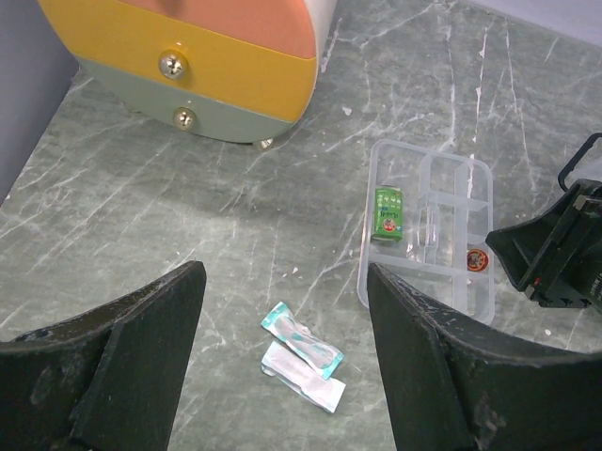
Prompt: Looking at the image, is the green box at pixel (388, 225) situated on the gripper's left or right?
Response: right

Prompt: How far ahead along the tool axis is the green box from the TCP? (Unit: cm)
Response: approximately 18.7 centimeters

